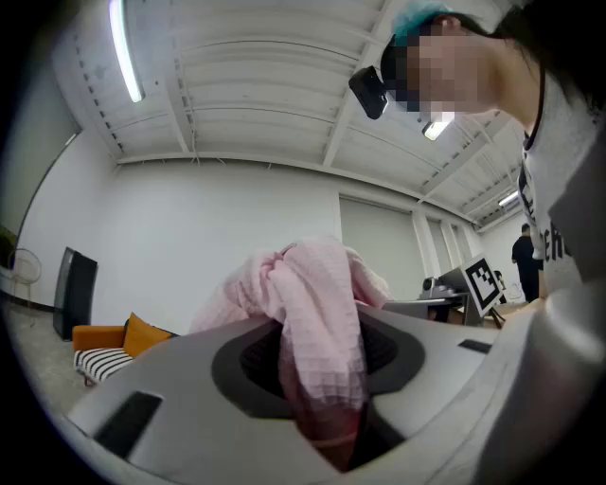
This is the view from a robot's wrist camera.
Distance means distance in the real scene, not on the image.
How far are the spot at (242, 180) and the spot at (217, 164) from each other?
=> Somewhere around 57.2cm.
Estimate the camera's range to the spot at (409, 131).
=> The depth is 125.9cm.
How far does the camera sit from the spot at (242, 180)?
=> Maybe 165.3cm.
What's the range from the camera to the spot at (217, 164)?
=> The depth is 171.4cm.
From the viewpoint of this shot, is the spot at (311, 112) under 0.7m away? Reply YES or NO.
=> NO
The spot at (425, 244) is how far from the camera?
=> That's 185.3cm.
